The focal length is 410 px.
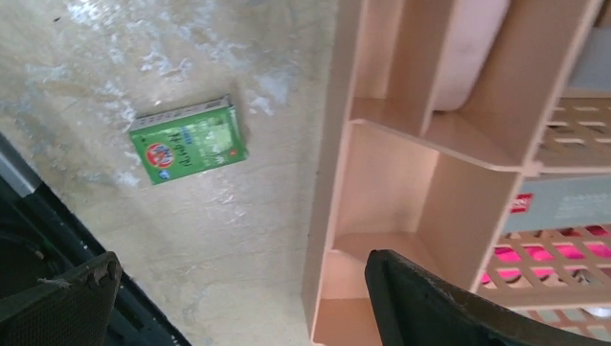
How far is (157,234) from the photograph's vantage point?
263mm

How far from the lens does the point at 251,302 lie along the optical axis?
30.6 centimetres

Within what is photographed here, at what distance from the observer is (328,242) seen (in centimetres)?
23.3

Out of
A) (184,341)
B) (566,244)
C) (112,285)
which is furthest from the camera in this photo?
(184,341)

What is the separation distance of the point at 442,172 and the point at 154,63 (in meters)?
0.16

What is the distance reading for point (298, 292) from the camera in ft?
1.01

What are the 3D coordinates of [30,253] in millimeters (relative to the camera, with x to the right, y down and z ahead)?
(-166, 48, 232)

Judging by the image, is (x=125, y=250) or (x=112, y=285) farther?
(x=125, y=250)

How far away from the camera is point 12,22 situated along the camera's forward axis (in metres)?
0.19

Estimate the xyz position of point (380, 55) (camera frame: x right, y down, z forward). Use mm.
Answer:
(38, -60, 216)

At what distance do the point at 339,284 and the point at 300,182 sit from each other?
0.304 ft

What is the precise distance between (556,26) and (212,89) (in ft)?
0.51

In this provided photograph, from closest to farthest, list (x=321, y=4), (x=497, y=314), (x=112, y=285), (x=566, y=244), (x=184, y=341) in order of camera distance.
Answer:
(x=497, y=314), (x=112, y=285), (x=321, y=4), (x=566, y=244), (x=184, y=341)

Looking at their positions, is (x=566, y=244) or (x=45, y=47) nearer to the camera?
(x=45, y=47)

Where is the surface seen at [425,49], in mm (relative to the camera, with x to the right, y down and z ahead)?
(52, -54, 186)

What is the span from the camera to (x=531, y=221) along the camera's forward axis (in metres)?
0.22

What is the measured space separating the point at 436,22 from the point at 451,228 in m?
0.10

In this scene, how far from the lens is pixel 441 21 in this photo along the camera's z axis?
172 millimetres

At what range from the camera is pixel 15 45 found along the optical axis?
0.20 metres

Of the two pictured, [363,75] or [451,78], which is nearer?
[451,78]

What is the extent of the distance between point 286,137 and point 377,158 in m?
0.05

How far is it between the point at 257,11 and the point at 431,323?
166 mm

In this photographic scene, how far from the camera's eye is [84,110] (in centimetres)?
21.6
